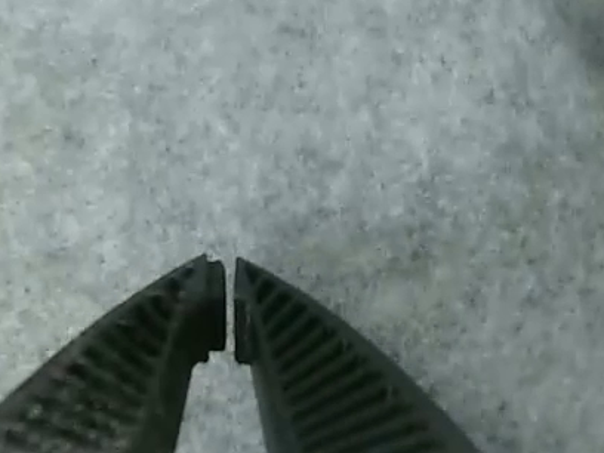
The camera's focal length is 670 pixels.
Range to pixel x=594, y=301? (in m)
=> 0.144 m.
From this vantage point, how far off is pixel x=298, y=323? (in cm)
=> 11.3 cm.
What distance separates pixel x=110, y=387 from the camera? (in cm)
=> 9.6 cm.
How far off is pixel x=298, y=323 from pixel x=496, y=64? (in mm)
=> 75 mm.
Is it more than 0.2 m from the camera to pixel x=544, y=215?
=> No.
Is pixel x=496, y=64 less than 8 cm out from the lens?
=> No.
